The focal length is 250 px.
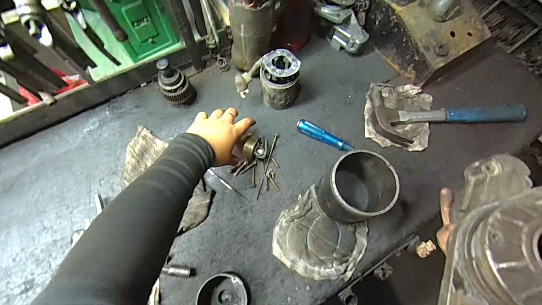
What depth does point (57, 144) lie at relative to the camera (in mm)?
543

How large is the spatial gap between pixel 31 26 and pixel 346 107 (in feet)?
1.774

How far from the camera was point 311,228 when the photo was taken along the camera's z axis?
0.474 metres

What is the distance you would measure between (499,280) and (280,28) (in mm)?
609

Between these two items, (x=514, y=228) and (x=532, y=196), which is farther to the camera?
(x=532, y=196)

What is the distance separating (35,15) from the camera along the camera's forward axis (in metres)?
0.291

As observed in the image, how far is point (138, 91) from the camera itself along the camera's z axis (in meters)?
0.590

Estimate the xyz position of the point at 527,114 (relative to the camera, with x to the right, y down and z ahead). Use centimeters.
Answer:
(58.7, -8.7, 57.8)

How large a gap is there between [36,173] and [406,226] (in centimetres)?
74.7

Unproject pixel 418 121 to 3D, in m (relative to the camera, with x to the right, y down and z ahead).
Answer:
(0.325, -0.067, 0.556)

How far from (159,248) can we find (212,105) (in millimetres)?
379

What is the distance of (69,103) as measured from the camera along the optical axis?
0.533 metres

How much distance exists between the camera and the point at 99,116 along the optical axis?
561 millimetres

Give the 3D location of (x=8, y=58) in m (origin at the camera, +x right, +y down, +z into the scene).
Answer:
(-0.312, -0.112, 0.300)

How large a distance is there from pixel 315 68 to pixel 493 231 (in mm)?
505

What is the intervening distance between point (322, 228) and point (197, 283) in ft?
0.810

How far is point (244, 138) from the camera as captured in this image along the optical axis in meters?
0.497

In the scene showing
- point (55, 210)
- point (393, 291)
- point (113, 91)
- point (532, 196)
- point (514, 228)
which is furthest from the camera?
point (393, 291)

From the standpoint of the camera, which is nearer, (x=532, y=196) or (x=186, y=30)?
(x=532, y=196)

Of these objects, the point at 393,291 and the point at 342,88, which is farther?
the point at 393,291

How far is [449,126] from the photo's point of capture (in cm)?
55.9

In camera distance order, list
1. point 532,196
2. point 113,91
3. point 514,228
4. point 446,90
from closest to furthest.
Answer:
point 514,228 → point 532,196 → point 113,91 → point 446,90

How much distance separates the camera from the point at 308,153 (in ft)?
1.765
